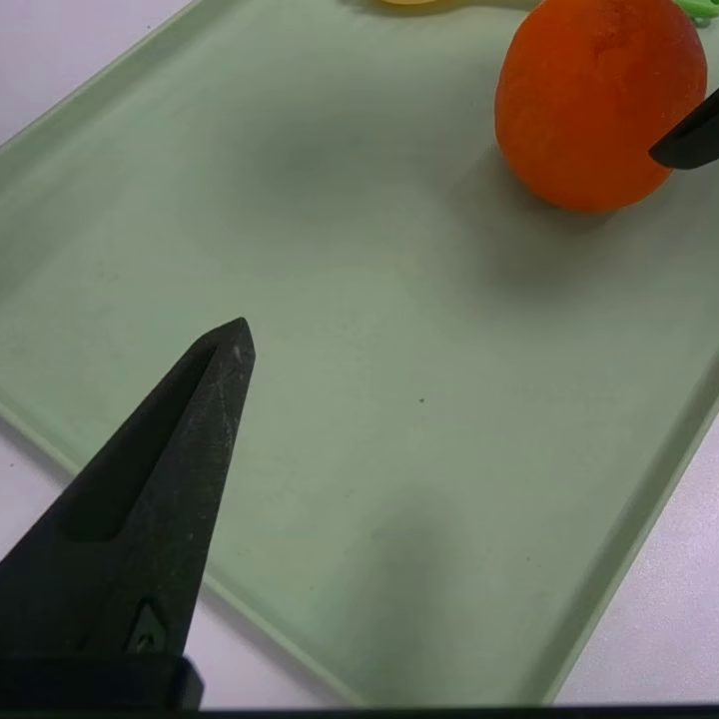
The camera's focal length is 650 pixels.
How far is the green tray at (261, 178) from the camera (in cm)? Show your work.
True span ≈ 27.4 cm
Edge pixels: (78, 92), (697, 441)
Apparent span = sqrt((697 - 78)^2 + (441 - 92)^2) = 711 px
Distance from the camera = focal length * true span / apparent span = 650 * 27.4 / 711 = 25.0 cm
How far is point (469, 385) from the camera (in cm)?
23.3
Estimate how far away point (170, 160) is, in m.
0.26
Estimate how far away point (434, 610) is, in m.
0.20
